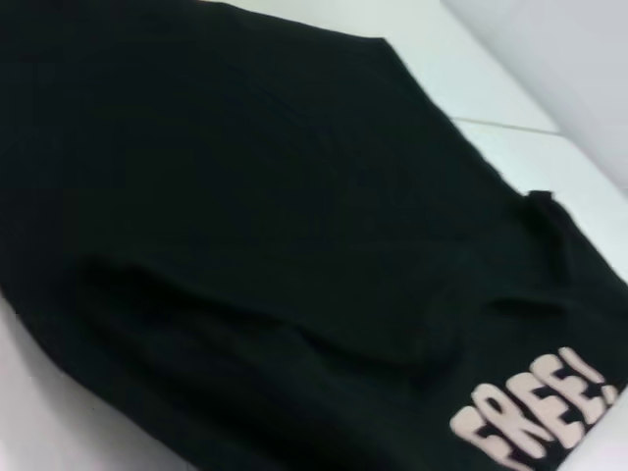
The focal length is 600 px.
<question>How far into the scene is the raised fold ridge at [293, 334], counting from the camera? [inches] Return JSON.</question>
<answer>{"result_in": 11.2}</answer>
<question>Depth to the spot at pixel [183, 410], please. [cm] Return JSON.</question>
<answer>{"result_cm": 24.0}</answer>
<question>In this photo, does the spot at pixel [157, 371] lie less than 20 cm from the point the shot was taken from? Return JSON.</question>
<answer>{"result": false}</answer>
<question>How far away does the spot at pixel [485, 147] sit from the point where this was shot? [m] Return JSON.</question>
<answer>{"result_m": 0.654}</answer>
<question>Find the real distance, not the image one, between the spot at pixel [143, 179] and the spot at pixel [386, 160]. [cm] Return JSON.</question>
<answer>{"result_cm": 23.0}</answer>
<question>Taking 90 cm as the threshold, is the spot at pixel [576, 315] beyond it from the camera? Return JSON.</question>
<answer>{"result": false}</answer>
